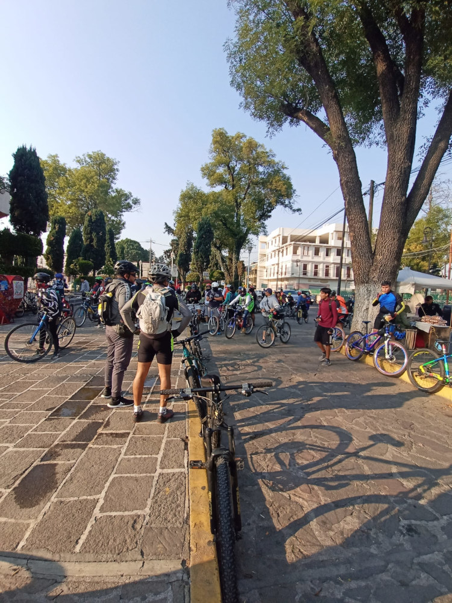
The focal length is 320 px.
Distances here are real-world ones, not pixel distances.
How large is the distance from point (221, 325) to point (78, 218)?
32.1 m

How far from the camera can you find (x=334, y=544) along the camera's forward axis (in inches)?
84.9

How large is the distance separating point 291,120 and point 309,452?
1060 centimetres

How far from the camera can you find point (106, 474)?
8.93ft

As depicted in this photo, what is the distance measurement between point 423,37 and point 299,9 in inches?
124

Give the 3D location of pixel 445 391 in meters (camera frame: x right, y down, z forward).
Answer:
(3.60, 1.47, 5.22)

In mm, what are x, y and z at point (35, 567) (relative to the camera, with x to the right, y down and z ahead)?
(-1113, 1555, 1860)

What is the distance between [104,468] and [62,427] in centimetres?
101

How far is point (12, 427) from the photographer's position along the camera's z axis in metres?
3.45

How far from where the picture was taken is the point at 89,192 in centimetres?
3544

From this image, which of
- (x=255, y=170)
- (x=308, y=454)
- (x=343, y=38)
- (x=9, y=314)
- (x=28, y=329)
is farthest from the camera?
(x=255, y=170)

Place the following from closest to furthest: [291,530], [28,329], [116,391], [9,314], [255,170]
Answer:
1. [291,530]
2. [116,391]
3. [28,329]
4. [9,314]
5. [255,170]

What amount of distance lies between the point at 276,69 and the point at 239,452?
9664 mm

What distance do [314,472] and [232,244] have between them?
3030 cm

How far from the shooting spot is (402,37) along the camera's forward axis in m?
8.32

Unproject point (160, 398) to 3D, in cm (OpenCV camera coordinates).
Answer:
(-92, 134, 441)

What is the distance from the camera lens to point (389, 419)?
420 cm

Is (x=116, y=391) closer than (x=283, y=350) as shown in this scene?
Yes

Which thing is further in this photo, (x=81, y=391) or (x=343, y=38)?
(x=343, y=38)

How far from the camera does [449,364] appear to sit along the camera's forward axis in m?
5.28

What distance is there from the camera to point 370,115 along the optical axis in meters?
10.3

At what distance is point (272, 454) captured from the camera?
127 inches

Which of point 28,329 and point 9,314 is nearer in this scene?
point 28,329
